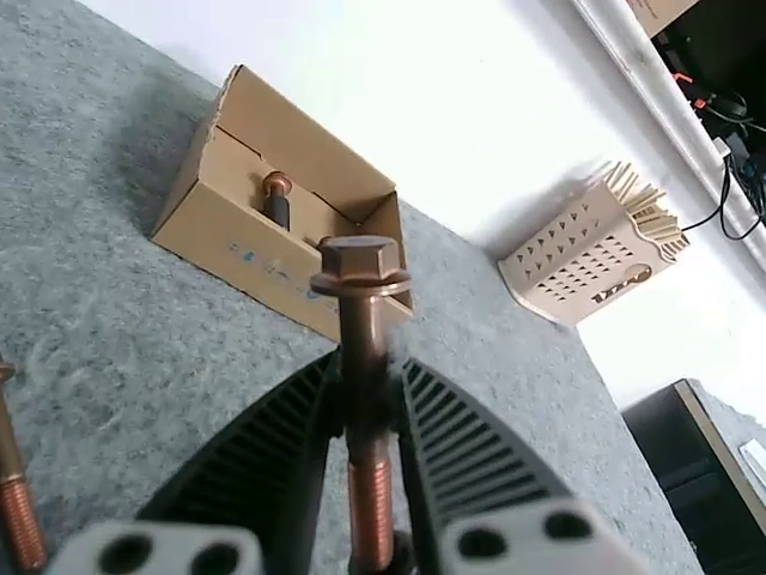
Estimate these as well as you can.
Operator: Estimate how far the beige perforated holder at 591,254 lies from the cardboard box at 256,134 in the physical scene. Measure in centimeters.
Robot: 39 cm.
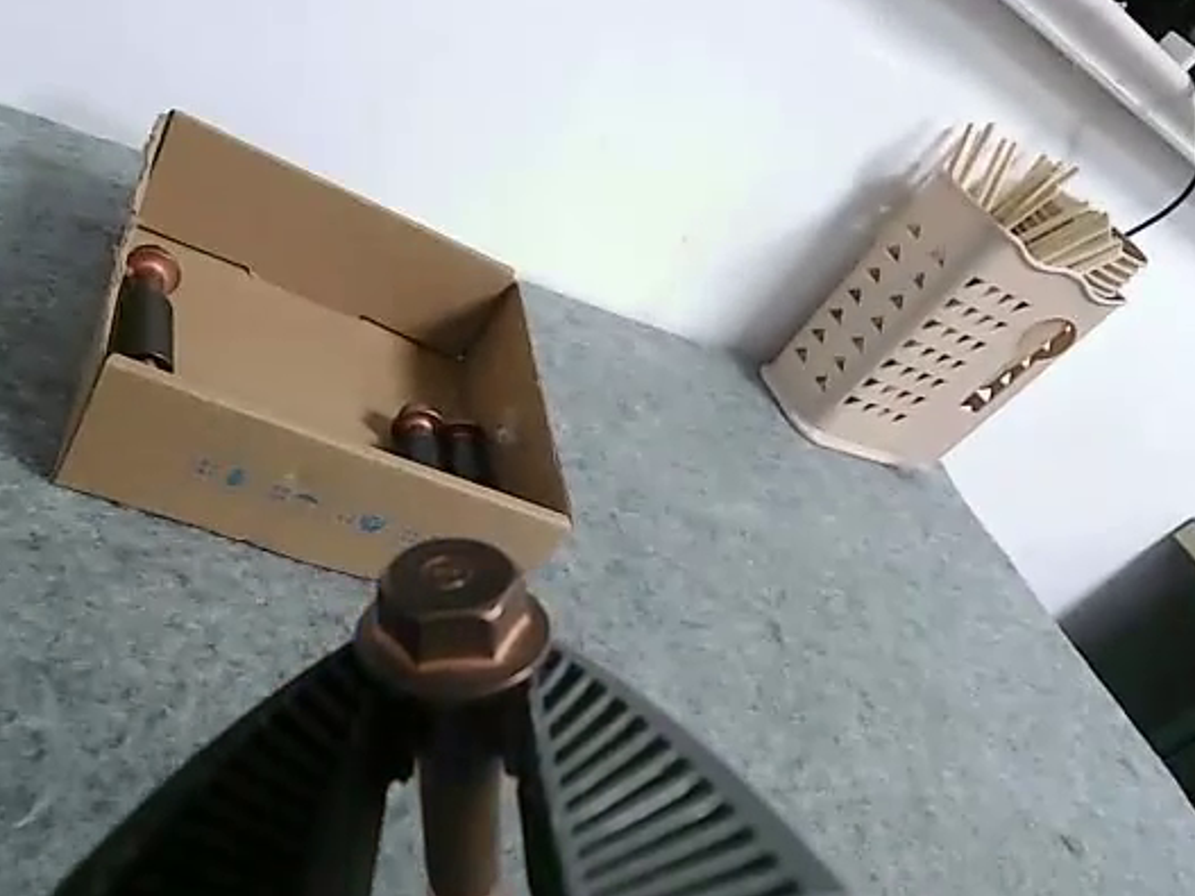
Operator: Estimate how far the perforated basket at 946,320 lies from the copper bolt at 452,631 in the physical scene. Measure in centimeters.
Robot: 54 cm.
